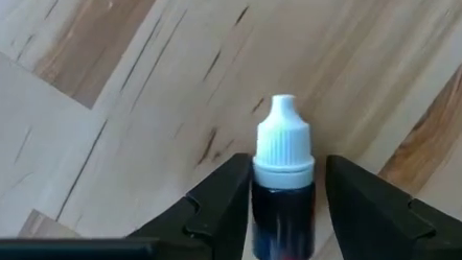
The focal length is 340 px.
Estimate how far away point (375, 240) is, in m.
0.07
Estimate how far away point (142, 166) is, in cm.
10.2
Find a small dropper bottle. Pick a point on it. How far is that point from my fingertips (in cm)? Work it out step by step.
Where the fingertips would meet: pixel (293, 173), depth ≈ 11.0 cm
Small dropper bottle: pixel (283, 184), depth ≈ 9.0 cm
Ahead = object depth − fingertip depth = 9.0 − 11.0 = -2.0 cm
Right of the fingertips ≈ -0.4 cm
Down from the fingertips ≈ 0.0 cm
Distance = √(ahead² + right² + down²) = √((-2.0)² + (-0.4)² + 0.0²) = 2.0 cm
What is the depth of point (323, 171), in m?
0.10
